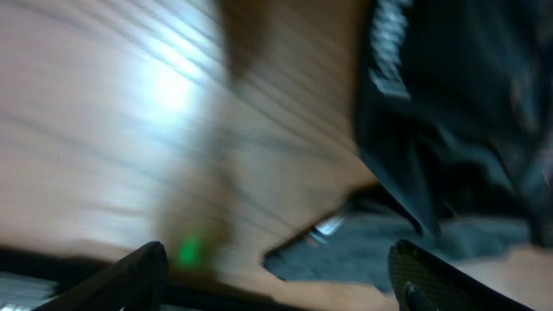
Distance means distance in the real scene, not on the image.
point [182, 159]–point [308, 212] distance - 99 mm
point [455, 276] distance from lens - 67 mm
more remote of point [454, 71] and point [182, 159] - point [182, 159]
line length point [529, 176] to point [486, 98] - 92 mm
point [529, 176] distance from lens - 199 mm
